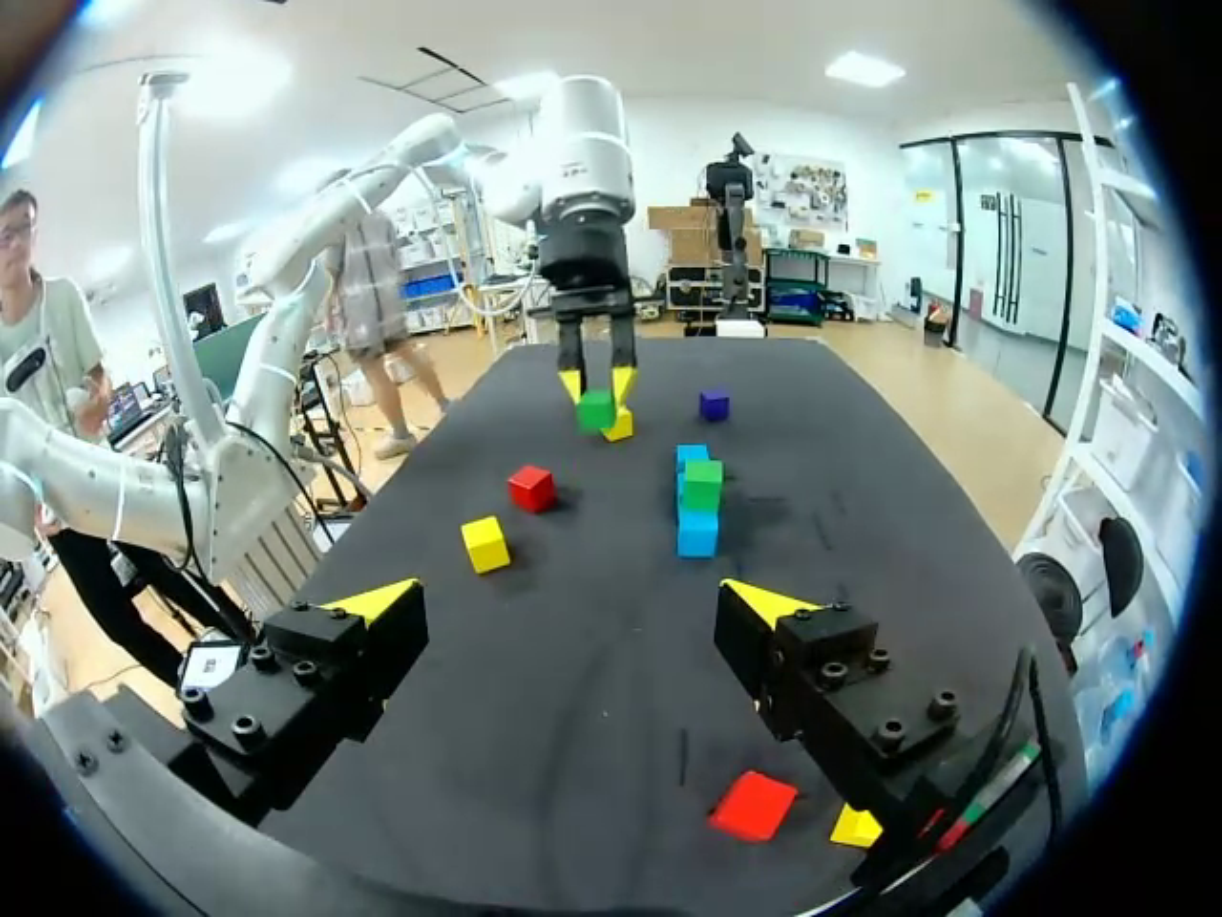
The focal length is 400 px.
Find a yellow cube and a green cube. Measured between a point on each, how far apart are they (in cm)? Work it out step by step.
Yellow cube: pixel (482, 535), depth ≈ 30.8 cm
Green cube: pixel (701, 476), depth ≈ 29.9 cm
Difference across the image ≈ 17.7 cm
Depth difference = 30.8 - 29.9 = 0.9 cm
Total distance = √(difference across the image² + depth difference²) = √(17.7² + 0.9²) = 17.7 cm
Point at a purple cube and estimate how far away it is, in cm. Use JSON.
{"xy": [715, 402], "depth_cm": 48.2}
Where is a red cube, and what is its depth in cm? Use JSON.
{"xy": [531, 488], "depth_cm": 36.3}
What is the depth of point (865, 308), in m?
3.491
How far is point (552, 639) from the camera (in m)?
0.254
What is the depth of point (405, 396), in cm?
285.0
